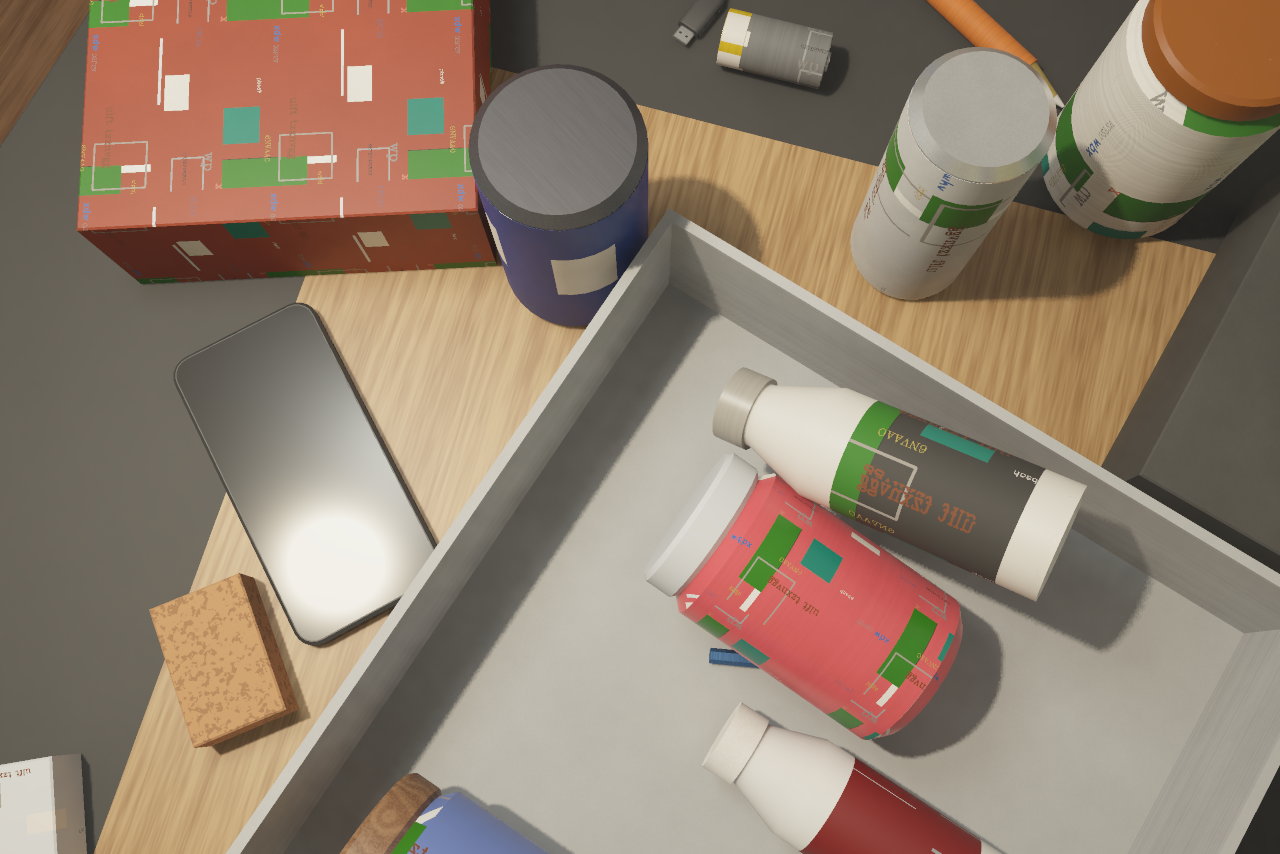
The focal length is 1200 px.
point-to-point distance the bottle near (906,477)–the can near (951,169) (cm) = 11
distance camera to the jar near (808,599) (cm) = 44
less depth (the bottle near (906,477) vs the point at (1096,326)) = bottle near (906,477)
